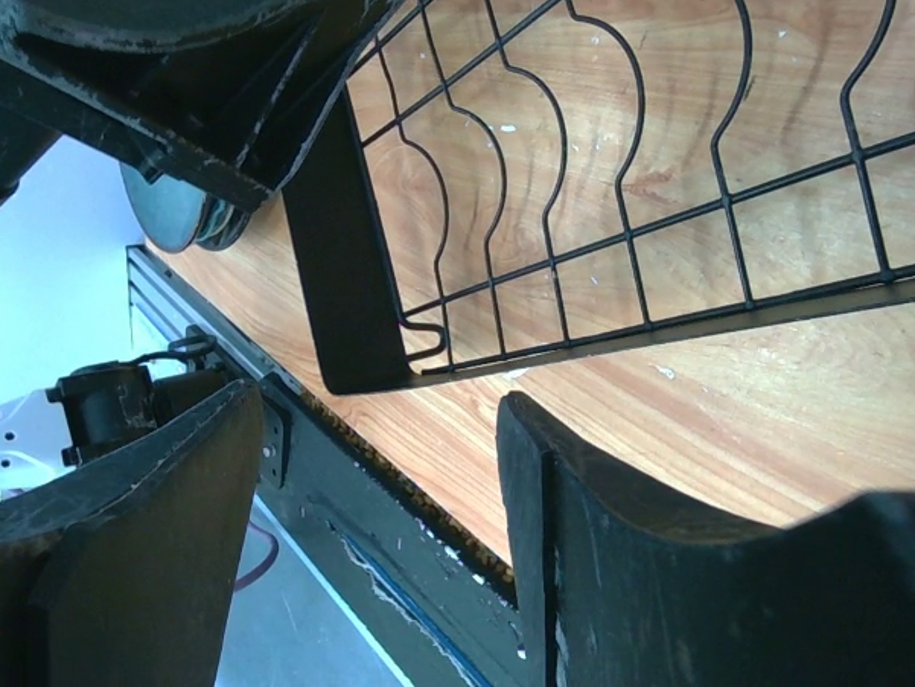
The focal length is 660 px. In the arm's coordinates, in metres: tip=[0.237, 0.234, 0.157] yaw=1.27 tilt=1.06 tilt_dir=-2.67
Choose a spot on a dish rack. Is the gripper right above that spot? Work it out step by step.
Dish rack: pixel (398, 343)
Spot straight below the gripper: (697, 317)
Offset right in the image ≈ -0.146 m
Offset up in the image ≈ -0.033 m
Image right, in the arm's axes = (cos(yaw), sin(yaw)) = (cos(1.27), sin(1.27)) = (0.296, 0.955)
Image up, in the arm's axes = (-sin(yaw), cos(yaw)) = (-0.955, 0.296)
Move = offset right * image right + offset up * image up = -0.146 * (0.296, 0.955) + (-0.033) * (-0.955, 0.296) = (-0.012, -0.149) m
New position = tip + move = (0.237, 0.234) + (-0.012, -0.149) = (0.225, 0.085) m
Length of the move = sqrt((-0.012)^2 + (-0.149)^2) = 0.149 m
Lined up (within 0.02 m)? 0.149 >= 0.02, so no
